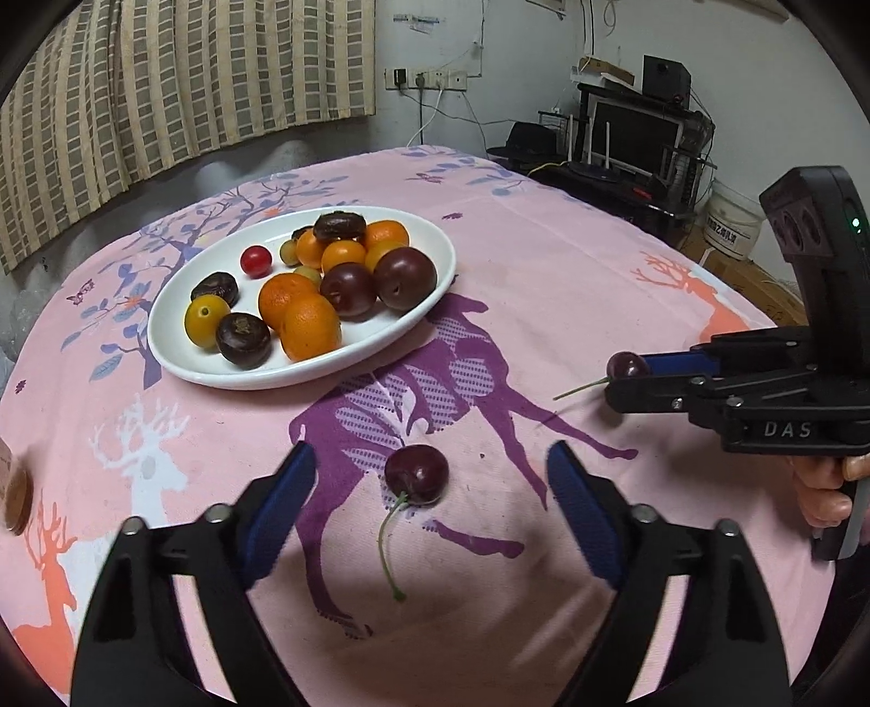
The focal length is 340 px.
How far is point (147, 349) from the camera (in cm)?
21.3
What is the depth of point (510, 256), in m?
0.30
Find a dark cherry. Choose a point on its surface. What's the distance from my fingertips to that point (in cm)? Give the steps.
Where the fingertips would meet: at (429, 445), depth ≈ 13.1 cm
Dark cherry: at (418, 472), depth ≈ 13.4 cm
Forward = object depth − fingertip depth = 13.4 − 13.1 = 0.3 cm
Right of the fingertips ≈ -0.5 cm
Down from the fingertips ≈ 1.3 cm
Distance = √(forward² + right² + down²) = √(0.3² + (-0.5)² + 1.3²) = 1.4 cm
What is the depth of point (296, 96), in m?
0.66
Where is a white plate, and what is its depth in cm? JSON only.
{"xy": [170, 340], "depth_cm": 19.2}
